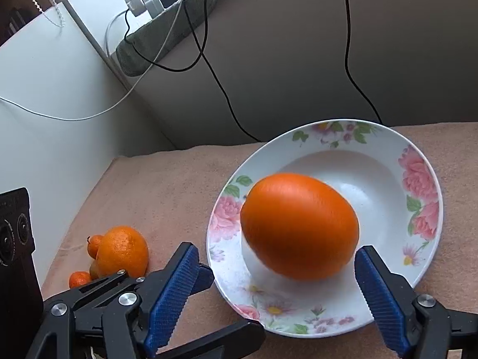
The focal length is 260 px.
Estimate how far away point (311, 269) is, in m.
0.139
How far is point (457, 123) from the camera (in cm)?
19.9
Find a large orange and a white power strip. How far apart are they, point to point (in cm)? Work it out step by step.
Large orange: pixel (300, 225), depth ≈ 13.2 cm
White power strip: pixel (144, 2), depth ≈ 34.9 cm
Offset across the image ≈ 44.0 cm
Depth offset = 34.9 - 13.2 = 21.7 cm
Distance = sqrt(offset across the image^2 + depth offset^2) = sqrt(44.0^2 + 21.7^2) = 49.1 cm
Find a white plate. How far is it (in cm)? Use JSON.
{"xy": [419, 184], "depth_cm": 15.7}
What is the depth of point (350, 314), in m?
0.125
